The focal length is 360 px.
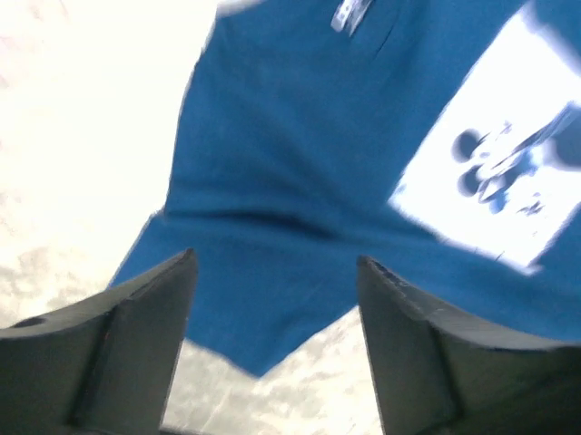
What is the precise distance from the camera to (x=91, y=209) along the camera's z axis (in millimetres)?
256

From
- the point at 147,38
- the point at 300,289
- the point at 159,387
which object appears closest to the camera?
the point at 159,387

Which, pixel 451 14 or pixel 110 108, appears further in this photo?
pixel 451 14

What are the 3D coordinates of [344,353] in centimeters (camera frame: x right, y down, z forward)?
(5.4, 13.0, 34.3)

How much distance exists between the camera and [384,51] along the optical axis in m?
0.263

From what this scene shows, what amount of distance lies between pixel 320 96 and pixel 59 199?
0.665 feet

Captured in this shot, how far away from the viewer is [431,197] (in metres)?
0.310

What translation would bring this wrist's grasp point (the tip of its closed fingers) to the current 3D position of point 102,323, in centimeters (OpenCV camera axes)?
(-3.6, 0.6, -7.1)

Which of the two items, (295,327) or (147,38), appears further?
(295,327)

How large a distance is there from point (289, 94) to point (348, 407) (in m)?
0.312

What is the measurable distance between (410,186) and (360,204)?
0.154 ft

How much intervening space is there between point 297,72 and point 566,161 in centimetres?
27.2

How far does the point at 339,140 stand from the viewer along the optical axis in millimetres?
277

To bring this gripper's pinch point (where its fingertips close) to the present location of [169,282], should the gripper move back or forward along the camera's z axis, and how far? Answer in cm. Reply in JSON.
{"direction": "back", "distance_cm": 3.1}

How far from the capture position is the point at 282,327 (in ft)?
1.044

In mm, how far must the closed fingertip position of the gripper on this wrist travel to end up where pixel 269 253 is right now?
145

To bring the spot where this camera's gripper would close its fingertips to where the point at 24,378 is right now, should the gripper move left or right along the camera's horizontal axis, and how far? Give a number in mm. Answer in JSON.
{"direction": "left", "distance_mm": 37}

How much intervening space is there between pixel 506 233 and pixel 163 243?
1.028 feet

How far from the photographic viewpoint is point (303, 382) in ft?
1.127

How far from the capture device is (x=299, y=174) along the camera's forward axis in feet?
0.913

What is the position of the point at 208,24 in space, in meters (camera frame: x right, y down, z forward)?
(-0.054, -0.132, 0.237)

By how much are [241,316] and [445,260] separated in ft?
0.643

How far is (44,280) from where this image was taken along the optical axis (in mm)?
264

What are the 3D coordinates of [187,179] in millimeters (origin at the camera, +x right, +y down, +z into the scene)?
(-75, -30, 263)

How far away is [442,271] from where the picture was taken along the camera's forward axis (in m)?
0.337

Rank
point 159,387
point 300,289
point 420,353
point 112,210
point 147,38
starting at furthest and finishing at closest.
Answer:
point 300,289, point 112,210, point 147,38, point 159,387, point 420,353

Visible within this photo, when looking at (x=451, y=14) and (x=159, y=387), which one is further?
(x=451, y=14)
